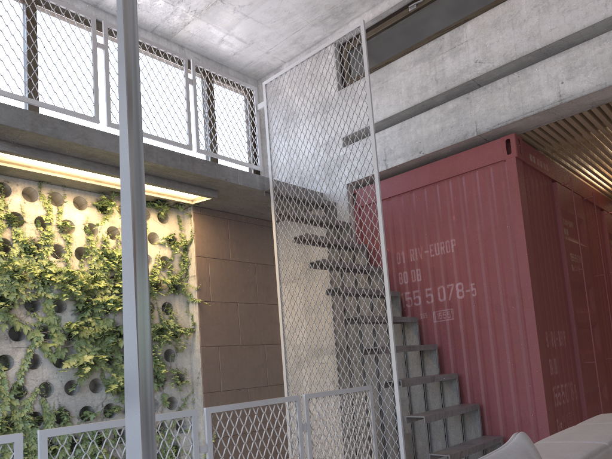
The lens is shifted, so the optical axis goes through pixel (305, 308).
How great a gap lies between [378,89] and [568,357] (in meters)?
3.47

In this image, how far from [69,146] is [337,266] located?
8.36 ft

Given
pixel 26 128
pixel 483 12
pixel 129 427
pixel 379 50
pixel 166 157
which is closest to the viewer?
pixel 129 427

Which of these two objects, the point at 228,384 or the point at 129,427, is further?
the point at 228,384

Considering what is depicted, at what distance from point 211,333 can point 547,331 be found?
344 centimetres

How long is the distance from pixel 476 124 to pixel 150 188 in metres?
3.22

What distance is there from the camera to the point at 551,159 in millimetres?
5849

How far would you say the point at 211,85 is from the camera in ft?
21.4

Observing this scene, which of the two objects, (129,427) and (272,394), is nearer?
(129,427)

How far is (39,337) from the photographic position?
4.63 metres

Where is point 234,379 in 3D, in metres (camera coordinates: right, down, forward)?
(-0.82, 0.81, 5.98)

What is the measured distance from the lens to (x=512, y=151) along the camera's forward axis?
4828 millimetres

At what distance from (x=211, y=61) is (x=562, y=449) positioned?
6.20m

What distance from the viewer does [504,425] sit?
4.84 metres

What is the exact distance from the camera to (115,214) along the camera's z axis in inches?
211

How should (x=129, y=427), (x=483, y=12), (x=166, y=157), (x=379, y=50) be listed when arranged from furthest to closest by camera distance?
(x=379, y=50) > (x=483, y=12) > (x=166, y=157) > (x=129, y=427)

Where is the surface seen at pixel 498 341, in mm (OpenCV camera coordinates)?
(1800, 309, 4893)

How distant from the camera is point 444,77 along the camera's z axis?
5.22m

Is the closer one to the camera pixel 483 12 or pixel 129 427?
pixel 129 427

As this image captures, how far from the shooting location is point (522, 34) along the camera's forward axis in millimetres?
4692

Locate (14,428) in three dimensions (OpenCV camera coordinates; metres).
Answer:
(-2.46, 1.01, 4.42)

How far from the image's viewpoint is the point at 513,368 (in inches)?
189

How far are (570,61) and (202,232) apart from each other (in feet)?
12.8
